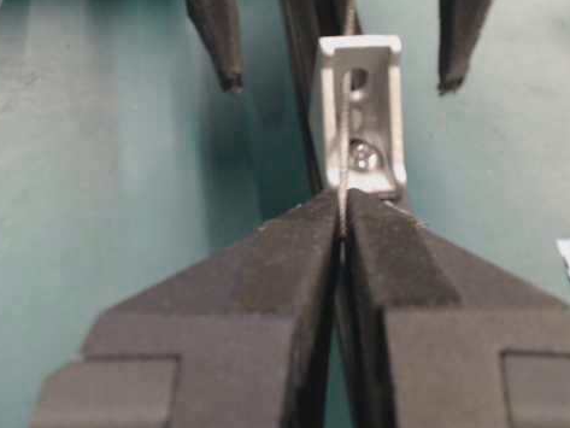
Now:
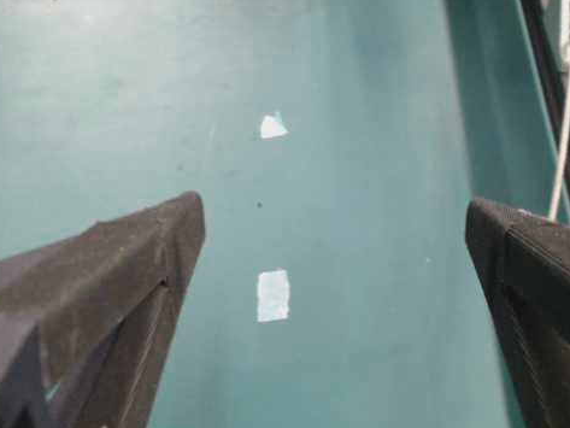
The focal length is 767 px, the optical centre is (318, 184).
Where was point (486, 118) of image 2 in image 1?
hidden
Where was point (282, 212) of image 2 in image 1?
out of view
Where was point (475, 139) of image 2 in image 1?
hidden
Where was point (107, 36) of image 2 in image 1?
out of view
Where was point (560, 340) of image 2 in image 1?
on the gripper
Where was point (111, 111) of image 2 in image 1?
out of view
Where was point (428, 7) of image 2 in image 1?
[182, 98]
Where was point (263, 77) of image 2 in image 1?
out of view
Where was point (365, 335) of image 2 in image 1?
out of view
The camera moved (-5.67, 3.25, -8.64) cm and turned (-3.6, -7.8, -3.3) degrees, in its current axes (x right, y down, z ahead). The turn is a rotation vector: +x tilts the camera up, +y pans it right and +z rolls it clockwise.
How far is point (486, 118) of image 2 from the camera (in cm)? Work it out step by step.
Same point in image 1: hidden, so can't triangulate
Depth ≈ 30.1 cm
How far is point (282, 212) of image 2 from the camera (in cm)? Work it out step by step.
Same point in image 1: out of view, so can't triangulate
Depth ≈ 27.3 cm
